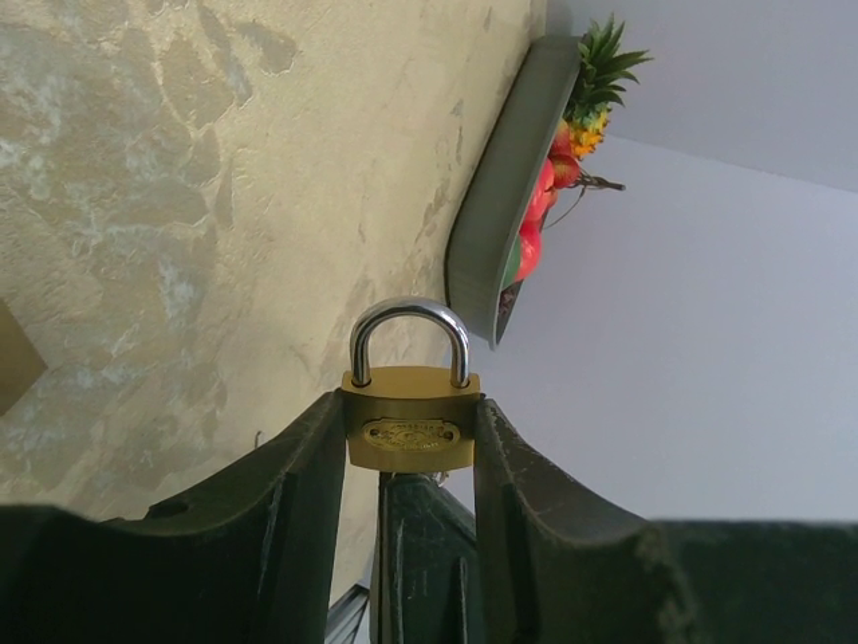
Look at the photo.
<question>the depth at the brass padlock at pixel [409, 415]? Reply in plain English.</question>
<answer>The camera is separated from the brass padlock at pixel [409, 415] by 0.138 metres.</answer>
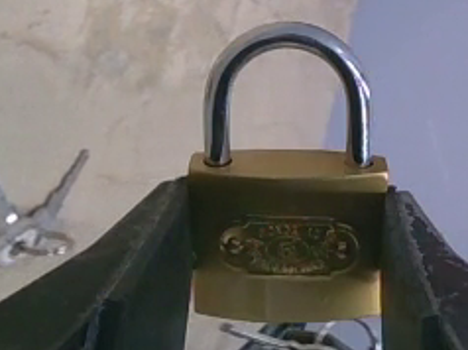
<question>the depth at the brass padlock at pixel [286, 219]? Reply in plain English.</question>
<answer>The camera is separated from the brass padlock at pixel [286, 219] by 0.141 metres.</answer>
